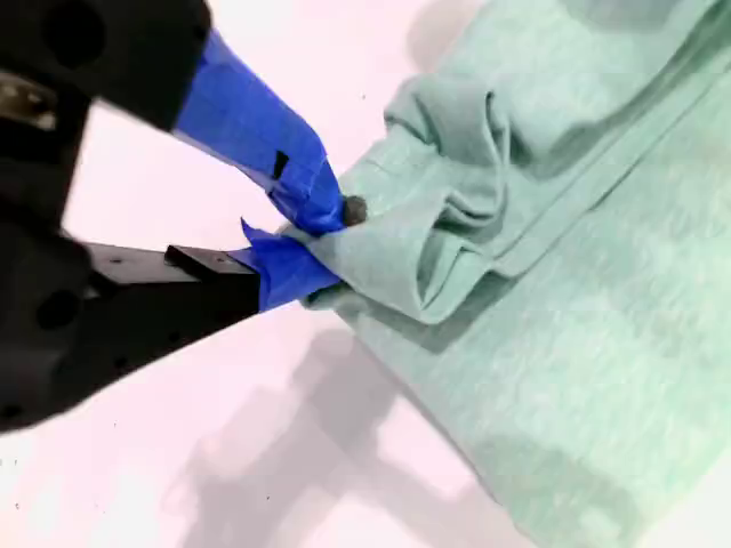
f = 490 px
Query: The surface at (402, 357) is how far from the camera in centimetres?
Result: 16 centimeters
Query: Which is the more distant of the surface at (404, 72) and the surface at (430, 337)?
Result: the surface at (404, 72)
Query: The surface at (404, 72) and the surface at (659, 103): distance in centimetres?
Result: 12 centimeters
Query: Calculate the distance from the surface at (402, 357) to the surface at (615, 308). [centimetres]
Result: 7 centimeters
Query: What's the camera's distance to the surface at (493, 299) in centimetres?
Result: 16 centimeters
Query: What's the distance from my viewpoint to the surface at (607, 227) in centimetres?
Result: 16 centimeters
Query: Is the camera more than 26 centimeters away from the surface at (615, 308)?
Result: no
